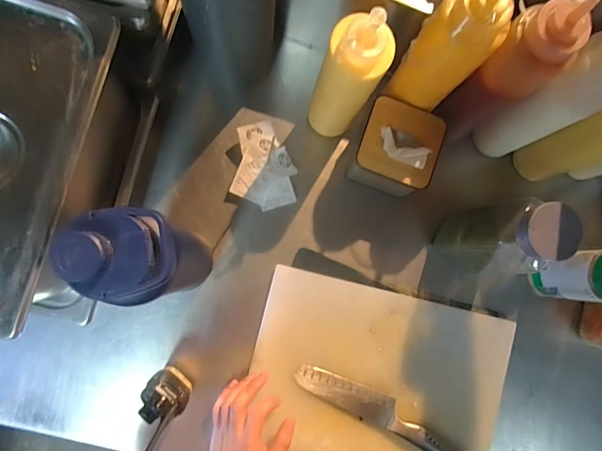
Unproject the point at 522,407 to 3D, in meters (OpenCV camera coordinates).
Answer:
(0.354, 0.290, 0.595)

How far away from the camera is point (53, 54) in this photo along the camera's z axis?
38.6 cm

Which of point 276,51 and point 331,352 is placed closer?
point 331,352

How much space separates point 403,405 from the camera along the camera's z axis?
0.571 meters

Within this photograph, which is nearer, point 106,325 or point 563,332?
point 106,325

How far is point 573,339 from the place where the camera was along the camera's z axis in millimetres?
617

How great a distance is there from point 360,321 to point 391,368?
0.284 feet

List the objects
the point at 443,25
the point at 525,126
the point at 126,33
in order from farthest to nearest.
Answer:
the point at 525,126
the point at 126,33
the point at 443,25

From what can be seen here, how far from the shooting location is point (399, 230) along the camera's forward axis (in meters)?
0.634

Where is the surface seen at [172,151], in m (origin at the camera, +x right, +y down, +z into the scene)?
(-0.196, -0.112, 0.606)

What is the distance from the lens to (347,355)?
0.577m

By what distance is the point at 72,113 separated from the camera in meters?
0.380

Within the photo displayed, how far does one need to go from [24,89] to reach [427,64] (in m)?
0.425

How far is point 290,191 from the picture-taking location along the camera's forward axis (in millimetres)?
588

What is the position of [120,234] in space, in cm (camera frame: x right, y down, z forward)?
(-13.7, 0.7, 30.0)

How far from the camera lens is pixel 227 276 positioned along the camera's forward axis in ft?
1.897

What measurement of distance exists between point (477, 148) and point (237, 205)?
0.399m

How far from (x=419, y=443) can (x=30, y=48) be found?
2.201 feet

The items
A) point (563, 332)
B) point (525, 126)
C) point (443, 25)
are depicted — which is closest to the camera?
point (443, 25)

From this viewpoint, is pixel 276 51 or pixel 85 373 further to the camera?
pixel 276 51

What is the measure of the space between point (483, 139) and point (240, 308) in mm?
458

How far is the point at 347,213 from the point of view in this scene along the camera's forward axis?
0.620 metres

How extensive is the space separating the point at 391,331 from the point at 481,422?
20.1 centimetres
